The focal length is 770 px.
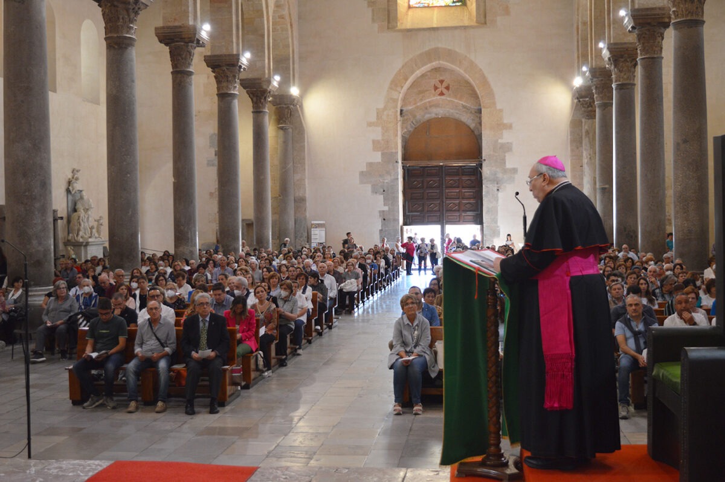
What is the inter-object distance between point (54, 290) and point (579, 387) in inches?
367

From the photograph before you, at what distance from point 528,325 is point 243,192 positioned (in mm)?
26800

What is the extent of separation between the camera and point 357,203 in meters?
30.9

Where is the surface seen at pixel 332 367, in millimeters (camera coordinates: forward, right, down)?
(10797, -417, 1767)

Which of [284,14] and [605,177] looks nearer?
[605,177]

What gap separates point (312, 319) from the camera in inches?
515

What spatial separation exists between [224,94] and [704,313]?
1613 centimetres

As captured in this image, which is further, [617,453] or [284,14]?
[284,14]

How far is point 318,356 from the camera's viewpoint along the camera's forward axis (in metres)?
11.8

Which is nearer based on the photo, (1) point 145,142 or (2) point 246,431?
(2) point 246,431

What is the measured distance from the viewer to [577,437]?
4266 millimetres

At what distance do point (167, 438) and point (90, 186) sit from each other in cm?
1937

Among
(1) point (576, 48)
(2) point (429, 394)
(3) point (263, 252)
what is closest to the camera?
(2) point (429, 394)

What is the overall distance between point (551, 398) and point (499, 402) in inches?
18.9

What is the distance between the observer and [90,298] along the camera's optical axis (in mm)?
12203

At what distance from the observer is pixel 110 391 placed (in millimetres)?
8508

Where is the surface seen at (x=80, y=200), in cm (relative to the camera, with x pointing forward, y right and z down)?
(2338, -852, -123)

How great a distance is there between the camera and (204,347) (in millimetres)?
8547

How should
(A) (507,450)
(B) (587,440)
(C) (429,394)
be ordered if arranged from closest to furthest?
1. (B) (587,440)
2. (A) (507,450)
3. (C) (429,394)

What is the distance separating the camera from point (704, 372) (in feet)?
11.9

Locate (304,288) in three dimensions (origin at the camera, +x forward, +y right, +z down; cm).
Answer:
(1242, -94, 76)

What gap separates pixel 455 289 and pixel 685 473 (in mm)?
1846

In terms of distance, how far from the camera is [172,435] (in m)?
7.23
